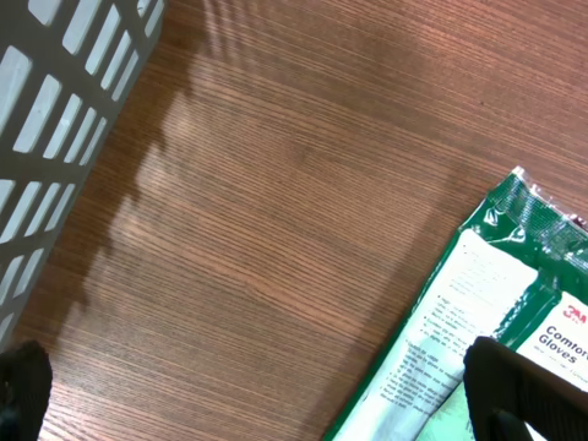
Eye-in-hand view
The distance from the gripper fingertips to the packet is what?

Distance is 22.8 centimetres.

